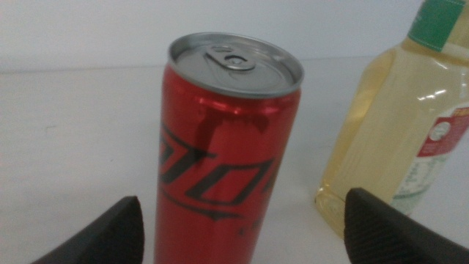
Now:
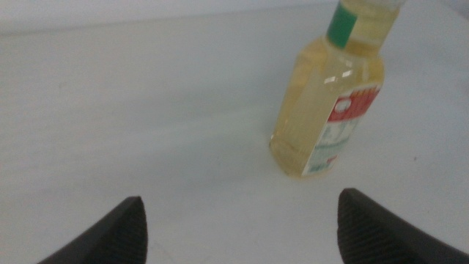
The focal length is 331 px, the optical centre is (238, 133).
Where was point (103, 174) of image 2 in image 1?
hidden
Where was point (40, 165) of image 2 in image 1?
[7, 222]
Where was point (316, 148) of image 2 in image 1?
[392, 196]
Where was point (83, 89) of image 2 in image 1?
[76, 133]
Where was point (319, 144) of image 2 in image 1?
[397, 190]
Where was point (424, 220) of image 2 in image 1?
out of view
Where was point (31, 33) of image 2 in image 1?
[21, 75]
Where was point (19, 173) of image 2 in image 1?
out of view
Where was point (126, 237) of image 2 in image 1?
on the gripper
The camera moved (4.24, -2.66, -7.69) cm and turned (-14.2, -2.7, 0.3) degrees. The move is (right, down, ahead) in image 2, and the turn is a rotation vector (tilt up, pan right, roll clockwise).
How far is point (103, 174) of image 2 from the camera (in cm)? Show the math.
Match in image 1: hidden, so can't triangulate
Depth ≈ 31.6 cm
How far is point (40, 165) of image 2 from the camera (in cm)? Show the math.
Match in image 1: (7, 222)
Lens distortion: small
Without the rotation = (7, 222) rotated by (14.2, 2.7, -0.3) degrees = (37, 138)
Parallax in y = 138 - 165 = -27 px
Pixels from centre = 138 - 133 = 5 px
Depth = (focal length × move down - pixels from centre × move ahead) / parallax = (331 × (-2.66) - 5 × (-7.69)) / (-27) = (-880.46 - (-38.45)) / (-27) = -842.01 / (-27) = 31.2 cm
